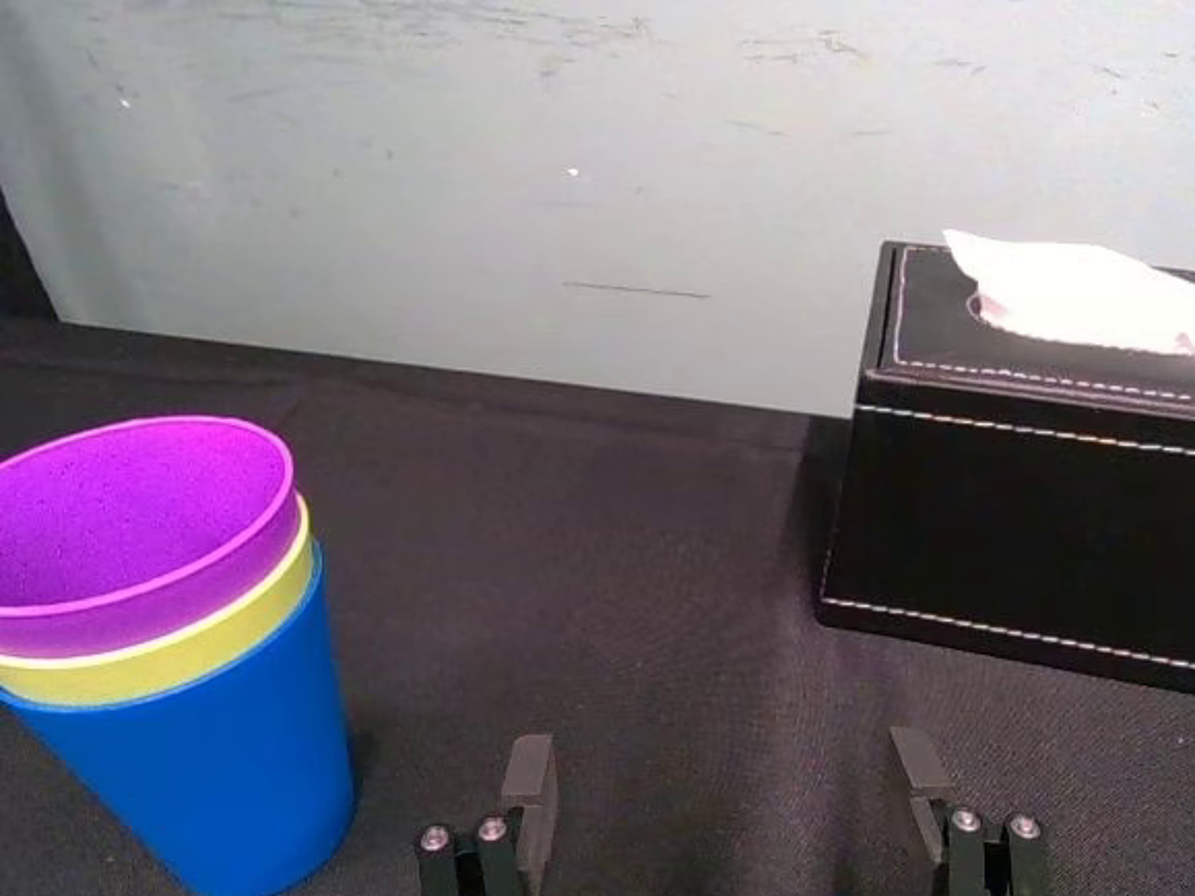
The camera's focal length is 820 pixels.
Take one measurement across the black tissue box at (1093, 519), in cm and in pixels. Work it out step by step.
Physical span ~ 10.0 cm
Edge pixels: (1066, 665), (1125, 352)
Apparent span = sqrt((1125 - 1066)**2 + (665 - 352)**2) = 319 px
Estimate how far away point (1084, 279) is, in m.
0.25
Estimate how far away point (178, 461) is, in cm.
18.0
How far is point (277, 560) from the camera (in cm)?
15.4
